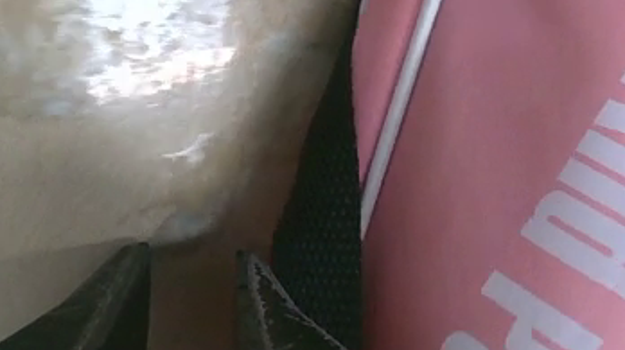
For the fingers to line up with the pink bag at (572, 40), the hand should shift 2.8 inches right.
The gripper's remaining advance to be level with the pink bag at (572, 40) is 0.7 inches.
